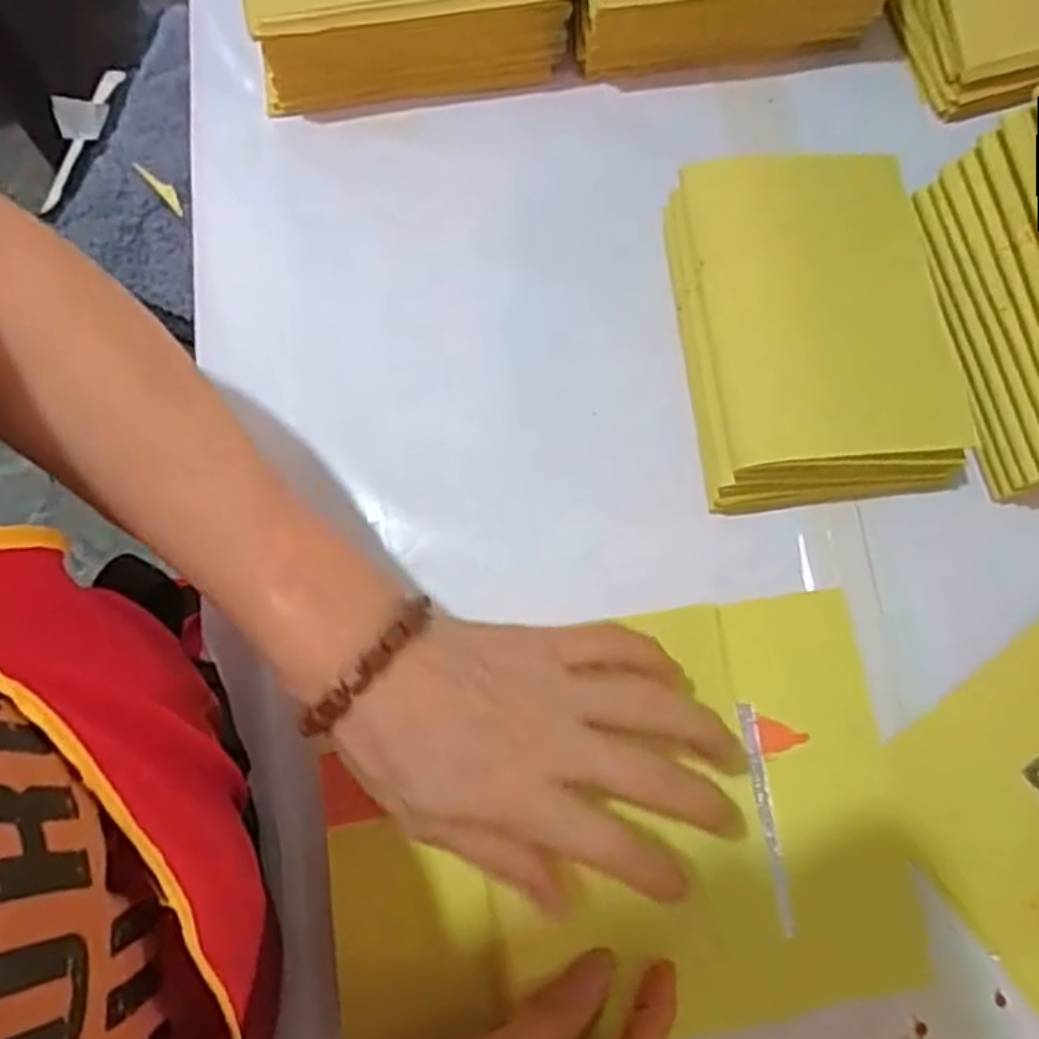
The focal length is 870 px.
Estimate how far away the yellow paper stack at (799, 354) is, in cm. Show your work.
Endpoints: (783, 156), (839, 502)
Real span ≈ 17.0 cm
Span in pixels = √((839 - 783)² + (502 - 156)²) = 351 px
Distance = focal length · real span / span in pixels = 870 · 17.0 / 351 = 42.1 cm
